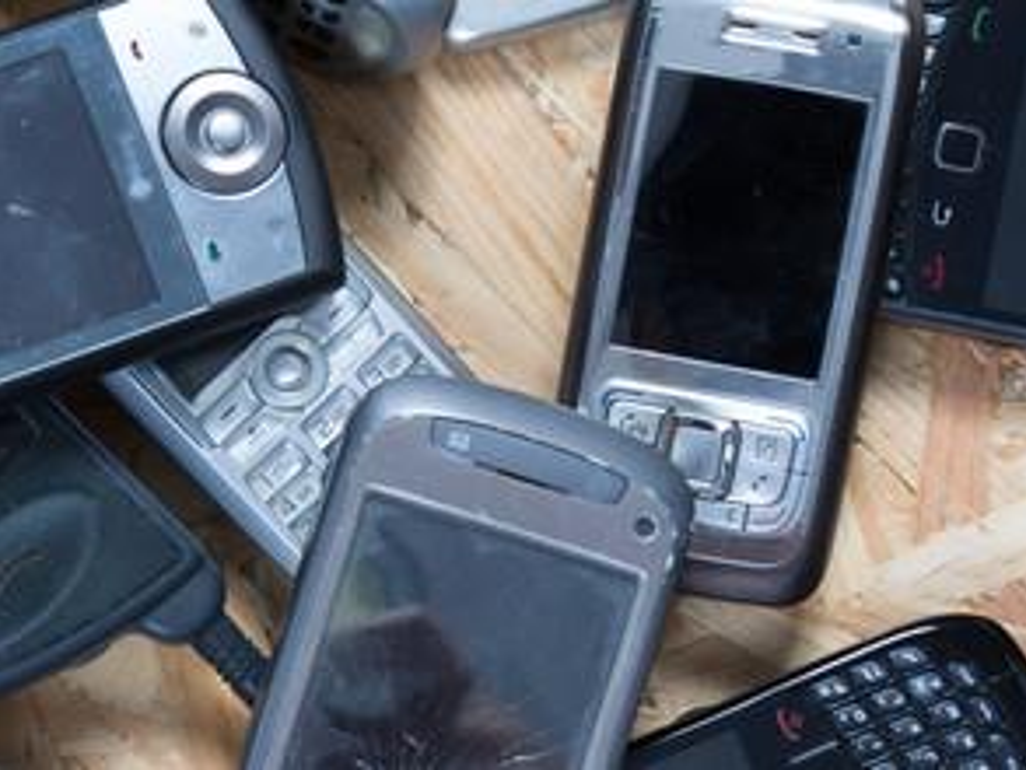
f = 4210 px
Quick one: depth of the silver candybar phone at <281, 400>? Reply in plain English.

The camera is 712 mm from the silver candybar phone at <281, 400>.

